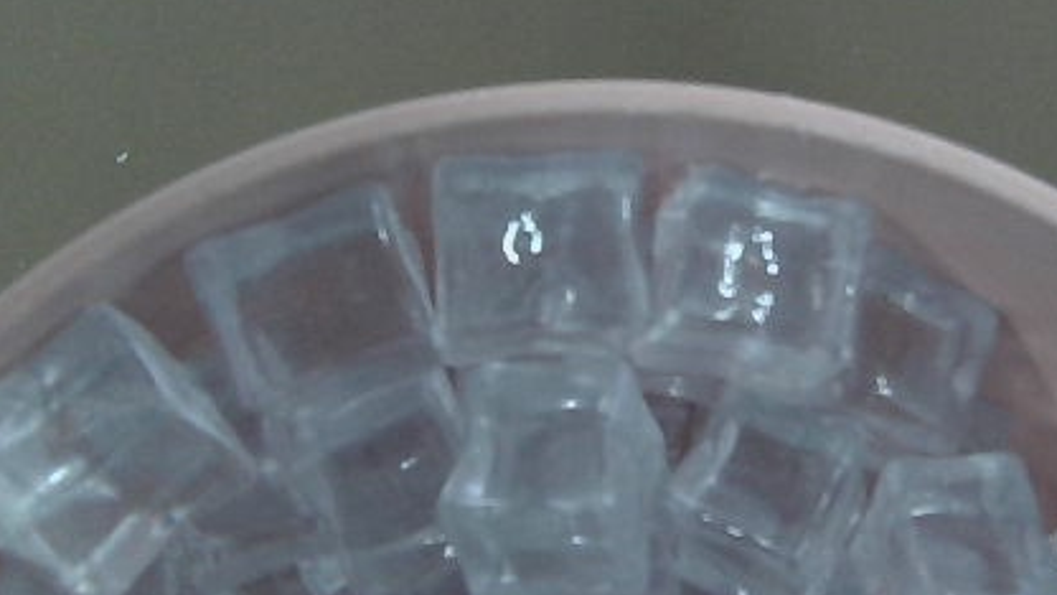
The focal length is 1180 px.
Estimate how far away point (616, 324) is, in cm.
14.1
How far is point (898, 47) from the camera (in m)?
0.226
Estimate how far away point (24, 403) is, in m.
0.135
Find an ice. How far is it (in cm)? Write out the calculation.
Location: (565, 461)
Edge pixels: (445, 484), (661, 484)
Span in the image = 661 − 445 = 216 px
True span ≈ 2.6 cm
Distance = focal length × true span / span in the image = 1180 × 2.6 / 216 = 14.2 cm
